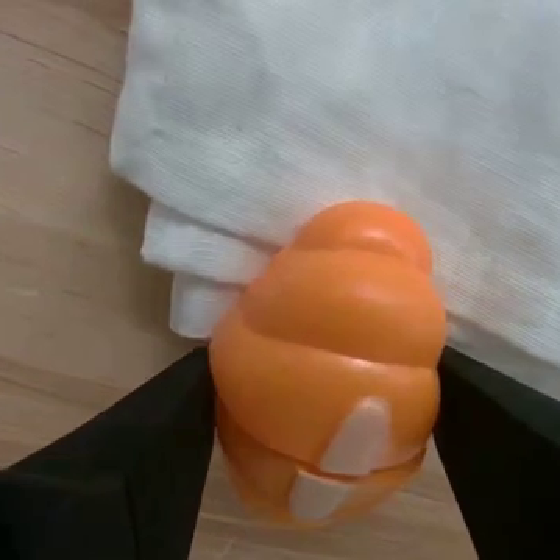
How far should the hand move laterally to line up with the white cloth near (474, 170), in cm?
Right by 2.7 cm
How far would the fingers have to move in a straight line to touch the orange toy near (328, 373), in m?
0.029 m
